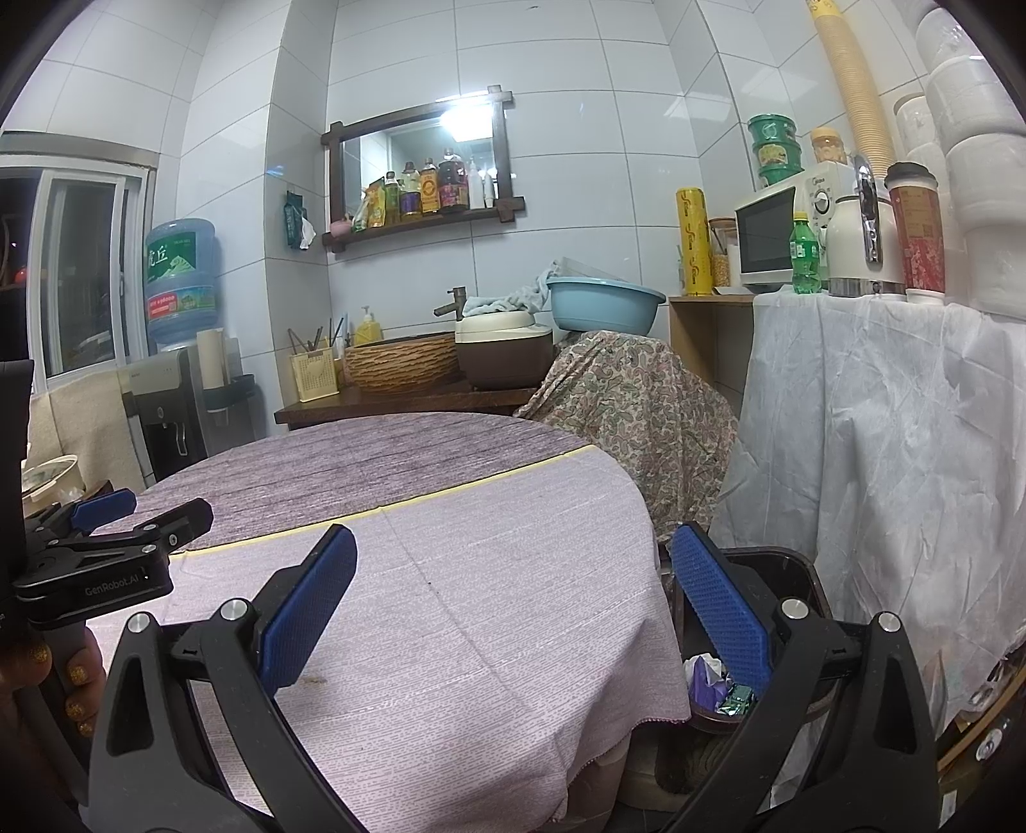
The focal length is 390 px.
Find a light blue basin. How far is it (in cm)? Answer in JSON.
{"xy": [585, 305], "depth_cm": 101.9}
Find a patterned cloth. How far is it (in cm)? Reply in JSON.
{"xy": [621, 391], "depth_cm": 95.9}
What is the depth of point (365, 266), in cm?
137.8
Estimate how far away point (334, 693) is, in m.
0.179
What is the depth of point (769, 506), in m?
0.633
